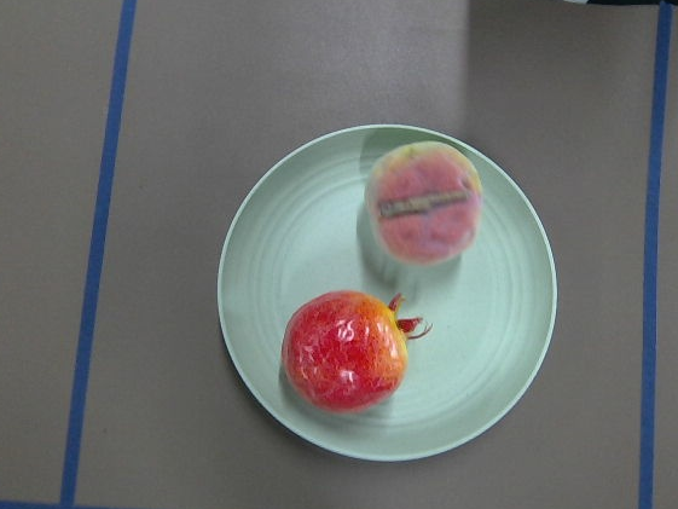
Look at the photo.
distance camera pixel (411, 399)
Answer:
The z-distance from the camera to pixel (411, 399) is 394 mm.
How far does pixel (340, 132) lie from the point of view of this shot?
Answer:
In this image, the depth of pixel (340, 132) is roughly 393 mm.
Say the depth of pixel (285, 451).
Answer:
The picture puts pixel (285, 451) at a depth of 398 mm.
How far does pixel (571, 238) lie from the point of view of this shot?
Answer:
Along the camera's viewing axis, pixel (571, 238) is 413 mm out.
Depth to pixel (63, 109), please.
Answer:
From the viewpoint of this photo, pixel (63, 109) is 417 mm away.
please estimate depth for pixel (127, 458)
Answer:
Measured from the camera, pixel (127, 458) is 395 mm away.
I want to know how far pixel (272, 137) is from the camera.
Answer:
The depth of pixel (272, 137) is 418 mm.
